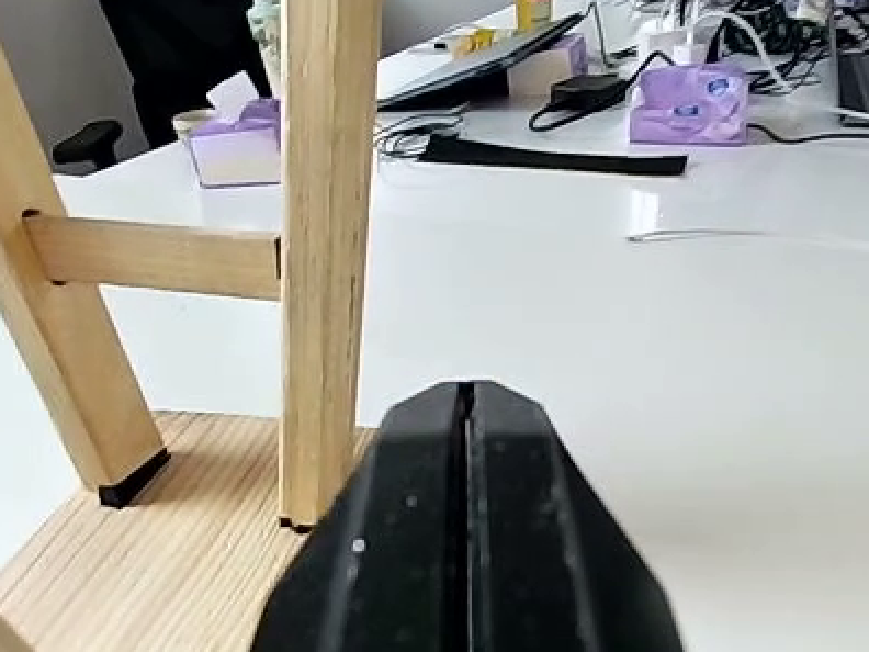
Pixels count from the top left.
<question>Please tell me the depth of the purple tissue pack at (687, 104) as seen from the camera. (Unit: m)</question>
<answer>About 0.713m</answer>
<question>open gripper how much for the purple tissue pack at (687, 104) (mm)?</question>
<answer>About 115mm</answer>
